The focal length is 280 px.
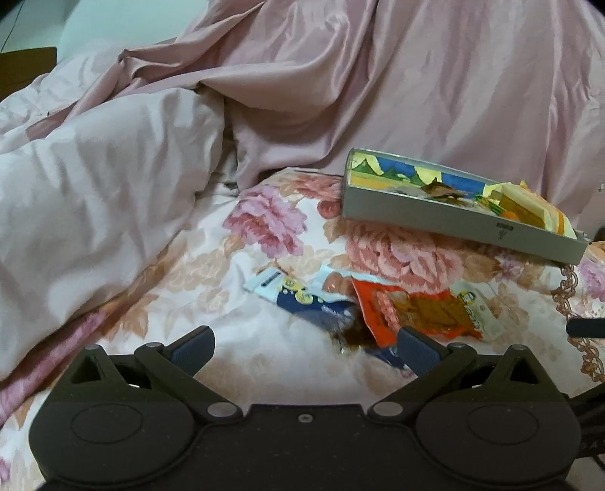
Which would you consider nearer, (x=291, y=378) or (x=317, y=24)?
(x=291, y=378)

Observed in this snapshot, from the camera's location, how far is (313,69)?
36.0cm

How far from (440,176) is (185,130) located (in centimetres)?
42.9

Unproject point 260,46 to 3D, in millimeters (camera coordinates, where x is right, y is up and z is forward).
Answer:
(-83, 398, 410)

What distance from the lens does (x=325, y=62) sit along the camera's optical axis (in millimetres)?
377

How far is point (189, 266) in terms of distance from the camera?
0.30 meters

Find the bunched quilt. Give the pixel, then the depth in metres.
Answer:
(95, 196), 0.179 metres

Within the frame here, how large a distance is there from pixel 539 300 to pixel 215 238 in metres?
0.44

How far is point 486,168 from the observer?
0.54 metres

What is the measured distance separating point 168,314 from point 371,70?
0.49 meters

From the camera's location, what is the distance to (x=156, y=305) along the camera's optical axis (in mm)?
236

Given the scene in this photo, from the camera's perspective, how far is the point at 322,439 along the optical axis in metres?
0.05

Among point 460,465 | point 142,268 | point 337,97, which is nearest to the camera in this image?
point 460,465

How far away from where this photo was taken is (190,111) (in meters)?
0.29

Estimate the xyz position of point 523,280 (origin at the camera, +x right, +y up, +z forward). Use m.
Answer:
(0.283, -0.026, 0.287)

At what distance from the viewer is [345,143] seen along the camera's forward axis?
0.54m

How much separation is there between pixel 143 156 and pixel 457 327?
0.34 meters

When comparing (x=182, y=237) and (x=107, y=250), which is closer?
(x=107, y=250)
